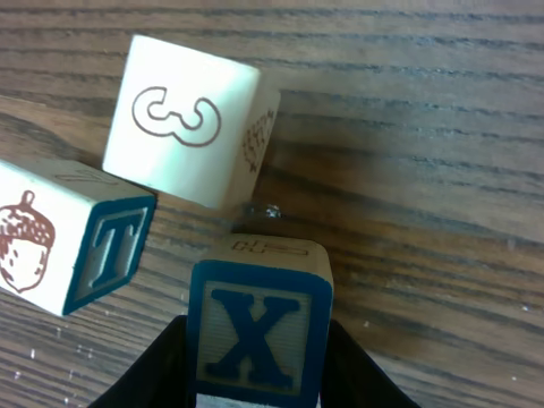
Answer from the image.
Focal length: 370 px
Question: If the end effector should aim straight at the white picture cube seen at (261, 292), what in-plane move is needed, in centimetres? Roughly is fine. Just the number. Count left and up as positive.
Answer: [0, 2]

